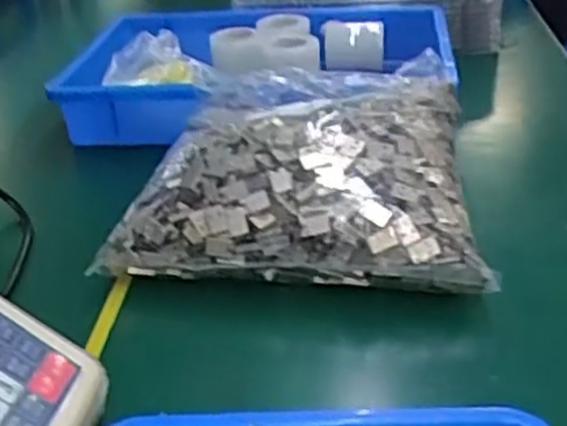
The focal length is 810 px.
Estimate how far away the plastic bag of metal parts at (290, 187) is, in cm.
60.3
